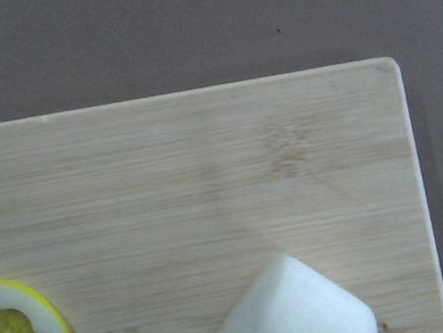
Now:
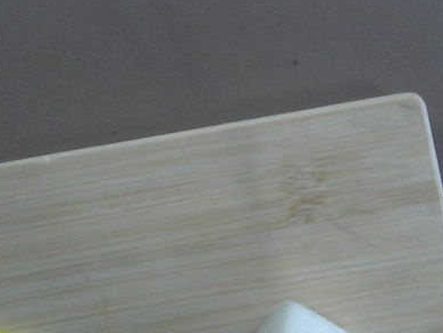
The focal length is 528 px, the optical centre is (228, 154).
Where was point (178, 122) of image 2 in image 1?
[168, 86]
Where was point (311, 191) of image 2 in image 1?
[293, 148]
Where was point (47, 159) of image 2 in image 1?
[44, 118]
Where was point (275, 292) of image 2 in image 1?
[259, 241]
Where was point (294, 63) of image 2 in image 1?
[278, 31]
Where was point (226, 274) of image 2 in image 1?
[214, 225]
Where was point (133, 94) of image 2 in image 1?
[125, 60]
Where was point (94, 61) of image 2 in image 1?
[88, 29]
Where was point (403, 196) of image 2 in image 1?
[378, 152]
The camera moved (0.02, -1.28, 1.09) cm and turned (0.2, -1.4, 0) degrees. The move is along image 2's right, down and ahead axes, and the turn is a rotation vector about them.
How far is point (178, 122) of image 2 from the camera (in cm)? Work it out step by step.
Same point in image 1: (168, 86)
Lens distortion: small
Corrected for the turn = (168, 86) rotated by (-0.2, 1.4, 0) degrees = (181, 88)
Shift in y = 88 - 122 = -34 px
Pixels from centre = 88 - 154 = -66 px
Depth = (focal length * move down - pixels from centre * move ahead) / shift = (528 * (-1.28) - (-66) * 1.09) / (-34) = (-675.84 - (-71.94)) / (-34) = -603.9 / (-34) = 17.8 cm
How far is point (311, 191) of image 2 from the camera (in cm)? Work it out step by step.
Same point in image 1: (293, 148)
Lens distortion: small
Corrected for the turn = (293, 148) rotated by (-0.2, 1.4, 0) degrees = (306, 150)
Shift in y = 150 - 191 = -41 px
Pixels from centre = 150 - 154 = -4 px
Depth = (focal length * move down - pixels from centre * move ahead) / shift = (528 * (-1.28) - (-4) * 1.09) / (-41) = (-675.84 - (-4.36)) / (-41) = -671.48 / (-41) = 16.4 cm
